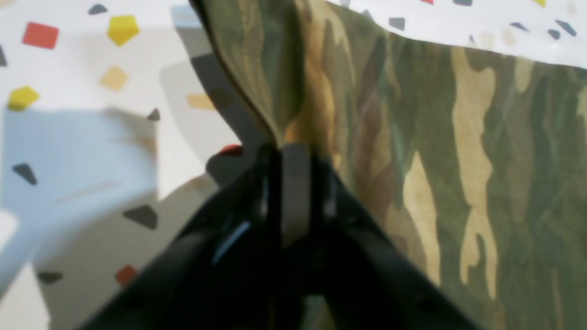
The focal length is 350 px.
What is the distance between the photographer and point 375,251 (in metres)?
0.076

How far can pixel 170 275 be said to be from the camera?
0.068 m

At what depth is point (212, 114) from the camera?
0.439 ft

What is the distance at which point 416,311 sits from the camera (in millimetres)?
61

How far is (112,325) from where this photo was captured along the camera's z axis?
56mm

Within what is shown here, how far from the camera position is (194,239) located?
0.260ft

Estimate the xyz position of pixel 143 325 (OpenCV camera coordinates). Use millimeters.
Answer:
(-25, 27, 56)

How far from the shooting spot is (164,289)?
0.211ft

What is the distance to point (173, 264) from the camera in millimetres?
71

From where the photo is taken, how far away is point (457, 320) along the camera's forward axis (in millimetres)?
60
